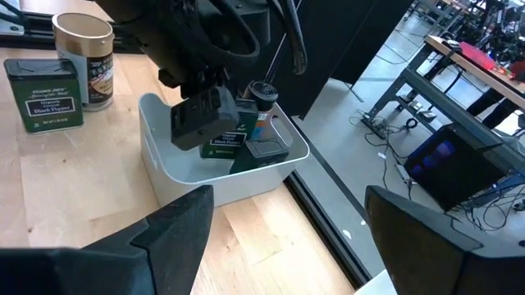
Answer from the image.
Q1. How far does the hand need to go straight ahead to be even with the dark green boxy spice tin at (43, 78)?
A: 19 centimetres
B: 12 centimetres
C: 29 centimetres
A1. A: 19 centimetres

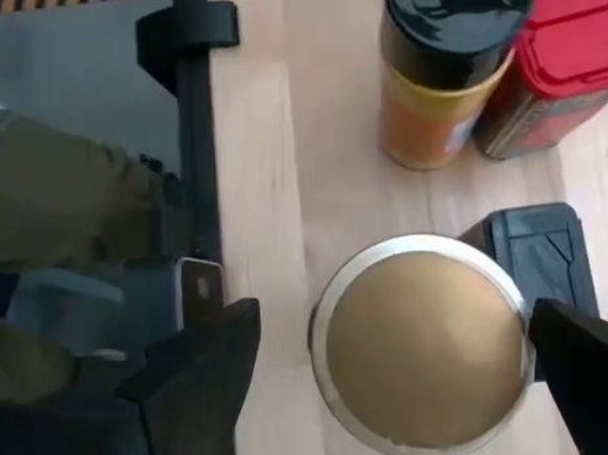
Q2. How far does the hand need to go straight ahead to be even with the black cap at (448, 37)?
A: 4 centimetres
B: 2 centimetres
C: 8 centimetres
A2. A: 4 centimetres

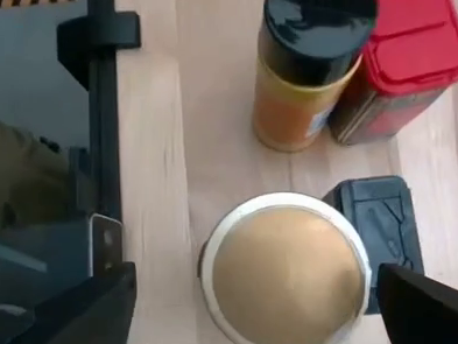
Q3. How far does the hand need to go straight ahead to be even with the black cap at (316, 30)?
A: 13 centimetres
B: 25 centimetres
C: 3 centimetres
D: 6 centimetres
A3. D: 6 centimetres

